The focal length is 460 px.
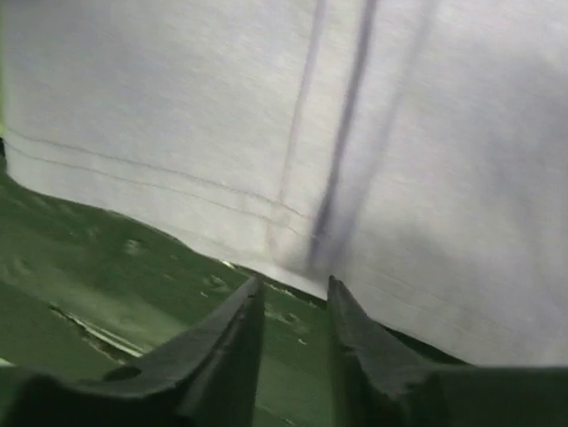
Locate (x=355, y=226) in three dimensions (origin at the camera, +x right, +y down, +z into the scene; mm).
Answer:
(25, 4, 155)

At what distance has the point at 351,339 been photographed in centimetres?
9.3

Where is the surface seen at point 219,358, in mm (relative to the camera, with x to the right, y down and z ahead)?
(-12, 27, 85)

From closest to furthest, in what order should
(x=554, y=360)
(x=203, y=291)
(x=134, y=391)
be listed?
1. (x=134, y=391)
2. (x=554, y=360)
3. (x=203, y=291)

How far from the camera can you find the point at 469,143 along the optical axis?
0.133 meters

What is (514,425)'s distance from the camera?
3.0 cm

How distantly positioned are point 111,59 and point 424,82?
0.104 meters

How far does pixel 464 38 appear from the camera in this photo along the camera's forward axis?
0.123m

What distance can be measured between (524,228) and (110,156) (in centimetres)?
14.7

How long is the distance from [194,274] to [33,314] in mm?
94

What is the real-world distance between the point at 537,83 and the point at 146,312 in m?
0.169

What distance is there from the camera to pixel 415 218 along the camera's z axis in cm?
14.7

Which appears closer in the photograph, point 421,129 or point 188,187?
point 421,129

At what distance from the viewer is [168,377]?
0.075 metres

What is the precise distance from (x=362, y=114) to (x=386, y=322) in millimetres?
77

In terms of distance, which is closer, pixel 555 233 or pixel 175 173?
pixel 555 233

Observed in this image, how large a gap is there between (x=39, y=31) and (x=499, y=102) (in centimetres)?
15.3

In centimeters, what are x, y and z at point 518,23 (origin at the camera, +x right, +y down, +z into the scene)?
(6.1, -4.9, 11.7)

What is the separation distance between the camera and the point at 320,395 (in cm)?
18.8

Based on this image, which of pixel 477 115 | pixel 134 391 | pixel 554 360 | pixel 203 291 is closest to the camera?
pixel 134 391

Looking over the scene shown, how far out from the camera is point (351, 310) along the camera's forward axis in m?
0.113

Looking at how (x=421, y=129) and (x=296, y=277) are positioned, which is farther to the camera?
(x=296, y=277)

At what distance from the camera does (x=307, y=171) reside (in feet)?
0.503
